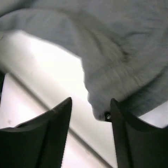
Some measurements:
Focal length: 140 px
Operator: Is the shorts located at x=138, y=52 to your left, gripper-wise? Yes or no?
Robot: No
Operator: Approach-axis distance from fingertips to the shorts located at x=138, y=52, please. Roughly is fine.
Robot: The forward distance from the fingertips along the gripper's pointing direction to the shorts located at x=138, y=52 is 10 cm.
